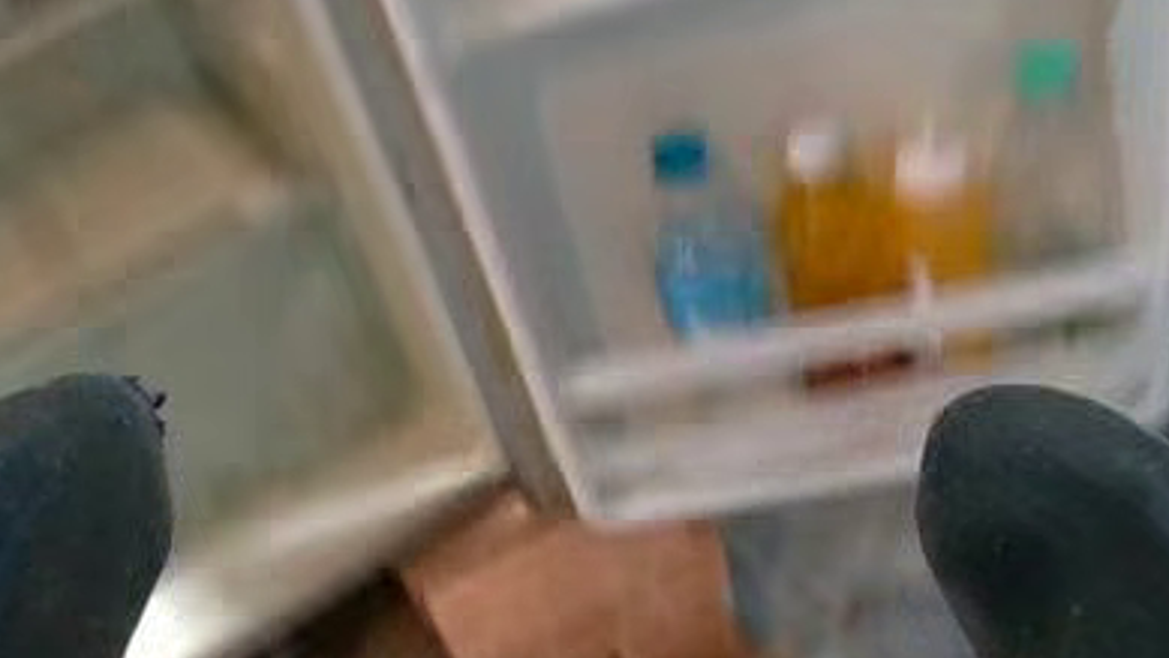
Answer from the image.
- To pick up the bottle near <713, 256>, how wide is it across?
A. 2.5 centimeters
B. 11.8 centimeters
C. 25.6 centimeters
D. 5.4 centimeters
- D
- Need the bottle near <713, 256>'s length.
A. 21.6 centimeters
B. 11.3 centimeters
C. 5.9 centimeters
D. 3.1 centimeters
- B
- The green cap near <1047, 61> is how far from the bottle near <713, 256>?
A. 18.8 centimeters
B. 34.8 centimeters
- A
